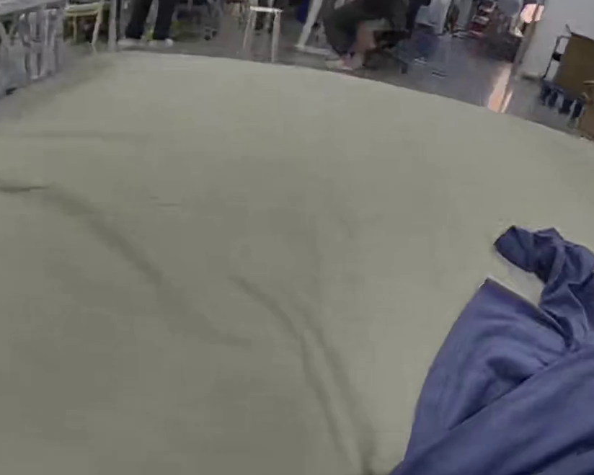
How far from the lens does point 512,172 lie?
79.7cm

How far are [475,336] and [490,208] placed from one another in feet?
1.08

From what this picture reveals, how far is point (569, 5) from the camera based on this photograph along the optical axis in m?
5.42

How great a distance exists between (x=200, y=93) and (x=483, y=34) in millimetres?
6916

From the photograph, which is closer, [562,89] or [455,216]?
[455,216]

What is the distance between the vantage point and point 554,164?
920mm

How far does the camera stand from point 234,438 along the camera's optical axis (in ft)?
0.93

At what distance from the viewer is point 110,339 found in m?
0.35

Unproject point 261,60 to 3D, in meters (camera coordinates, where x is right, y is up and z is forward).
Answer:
(-0.401, 1.646, 3.706)

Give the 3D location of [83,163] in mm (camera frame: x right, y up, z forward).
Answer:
(-350, 125, 624)

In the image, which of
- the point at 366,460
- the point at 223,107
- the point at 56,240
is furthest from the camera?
the point at 223,107

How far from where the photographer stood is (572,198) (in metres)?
0.75

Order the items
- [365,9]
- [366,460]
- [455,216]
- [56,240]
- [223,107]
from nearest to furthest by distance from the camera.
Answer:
[366,460] → [56,240] → [455,216] → [223,107] → [365,9]

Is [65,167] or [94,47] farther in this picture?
[94,47]

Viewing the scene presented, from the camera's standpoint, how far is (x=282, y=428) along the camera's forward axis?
292 mm

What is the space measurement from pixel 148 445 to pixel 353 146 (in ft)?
2.08

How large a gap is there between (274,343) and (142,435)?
5.55 inches

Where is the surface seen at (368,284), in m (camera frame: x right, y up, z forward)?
(0.078, -0.051, 0.441)

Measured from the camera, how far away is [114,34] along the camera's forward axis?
416.2 cm

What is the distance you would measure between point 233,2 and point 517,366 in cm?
591.9

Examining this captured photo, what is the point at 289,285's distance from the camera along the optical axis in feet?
1.41

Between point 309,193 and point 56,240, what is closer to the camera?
point 56,240

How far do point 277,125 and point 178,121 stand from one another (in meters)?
0.20
